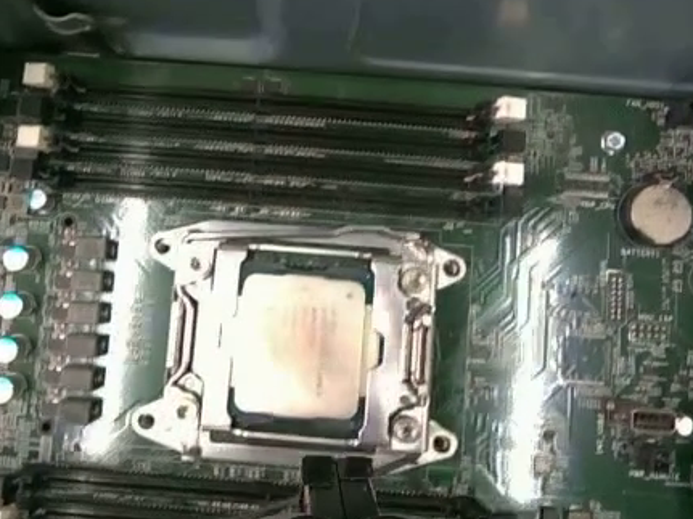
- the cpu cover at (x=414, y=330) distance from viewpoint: 203 mm
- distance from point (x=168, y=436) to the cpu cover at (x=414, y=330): 84 mm
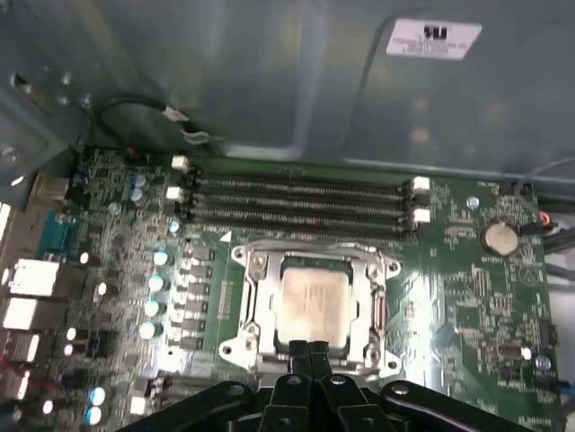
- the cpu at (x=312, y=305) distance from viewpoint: 202 mm
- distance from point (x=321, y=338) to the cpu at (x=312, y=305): 19 mm
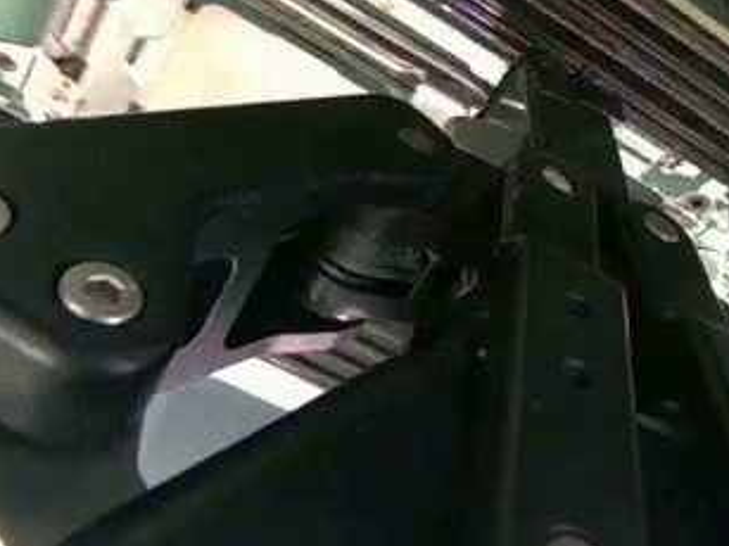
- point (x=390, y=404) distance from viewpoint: 80 mm
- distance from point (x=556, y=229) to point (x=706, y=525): 38 mm
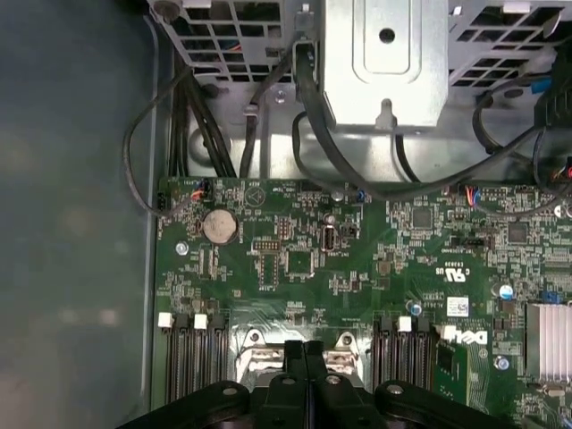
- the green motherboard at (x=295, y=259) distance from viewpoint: 216 mm
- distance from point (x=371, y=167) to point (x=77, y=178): 167 mm
